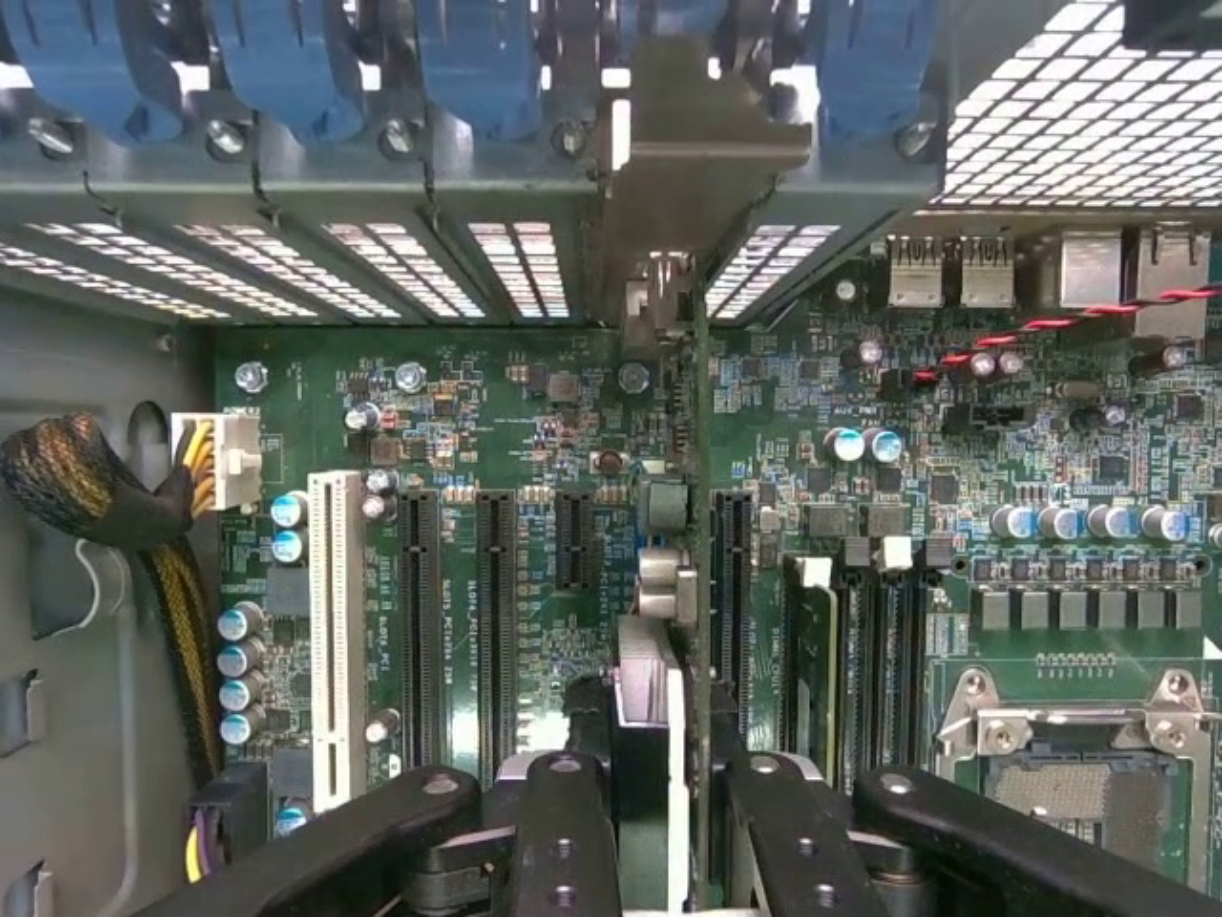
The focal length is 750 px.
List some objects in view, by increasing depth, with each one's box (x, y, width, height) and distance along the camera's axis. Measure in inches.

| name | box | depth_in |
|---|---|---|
| blue plastic clip | [0, 0, 183, 145] | 3.0 |
| blue plastic clip | [210, 0, 155, 145] | 3.0 |
| blue plastic clip | [416, 0, 126, 141] | 3.0 |
| blue plastic clip | [806, 0, 132, 143] | 3.0 |
| white power connector | [172, 413, 91, 97] | 7.2 |
| white PCI slot | [307, 472, 60, 342] | 7.4 |
| silver capacitor | [344, 401, 38, 31] | 7.4 |
| silver capacitor | [216, 636, 49, 42] | 7.6 |
| silver capacitor | [218, 671, 49, 42] | 7.6 |
| silver capacitor | [218, 600, 47, 42] | 7.6 |
| silver capacitor | [220, 705, 45, 42] | 7.6 |
| black PCI slot | [712, 491, 40, 243] | 7.6 |
| silver capacitor | [1037, 506, 42, 35] | 7.6 |
| silver capacitor | [1140, 506, 48, 37] | 7.6 |
| silver capacitor | [1086, 504, 48, 35] | 7.7 |
| black PCI slot | [554, 491, 42, 99] | 7.7 |
| silver capacitor | [365, 709, 36, 36] | 7.7 |
| black PCI slot | [399, 491, 48, 277] | 7.9 |
| black PCI slot | [475, 491, 42, 294] | 7.9 |
| green motherboard | [218, 260, 1004, 634] | 7.9 |

